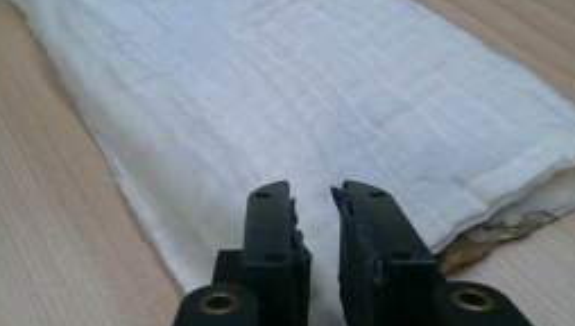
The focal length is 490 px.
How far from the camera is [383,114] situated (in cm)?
17.7

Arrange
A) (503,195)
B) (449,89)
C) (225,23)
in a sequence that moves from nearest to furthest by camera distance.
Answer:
(503,195) < (449,89) < (225,23)

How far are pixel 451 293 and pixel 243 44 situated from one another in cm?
16.1

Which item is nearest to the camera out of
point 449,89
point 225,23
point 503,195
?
point 503,195

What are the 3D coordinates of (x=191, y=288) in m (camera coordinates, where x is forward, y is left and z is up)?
(0.154, 0.030, -0.040)

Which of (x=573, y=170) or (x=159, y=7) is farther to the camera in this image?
(x=159, y=7)

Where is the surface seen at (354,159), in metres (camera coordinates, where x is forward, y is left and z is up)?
(0.169, -0.023, 0.001)

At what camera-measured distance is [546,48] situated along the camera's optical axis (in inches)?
7.78

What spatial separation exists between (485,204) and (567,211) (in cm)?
3.0

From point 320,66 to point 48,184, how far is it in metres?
0.115

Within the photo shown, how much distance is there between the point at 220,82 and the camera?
0.648 feet

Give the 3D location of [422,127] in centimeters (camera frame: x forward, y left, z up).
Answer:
(17.2, -4.6, 1.2)

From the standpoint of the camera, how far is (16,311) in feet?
0.513

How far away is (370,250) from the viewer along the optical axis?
78mm

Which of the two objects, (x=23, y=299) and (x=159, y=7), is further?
(x=159, y=7)

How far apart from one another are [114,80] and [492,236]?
0.156 meters

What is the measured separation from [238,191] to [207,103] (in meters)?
0.045

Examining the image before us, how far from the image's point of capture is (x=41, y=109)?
0.693ft

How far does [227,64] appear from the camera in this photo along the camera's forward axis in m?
0.204

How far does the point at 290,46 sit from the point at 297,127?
0.043 meters

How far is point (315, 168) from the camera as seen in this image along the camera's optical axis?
16.9cm

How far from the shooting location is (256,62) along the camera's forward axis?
0.202 metres

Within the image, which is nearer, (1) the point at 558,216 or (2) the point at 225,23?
(1) the point at 558,216
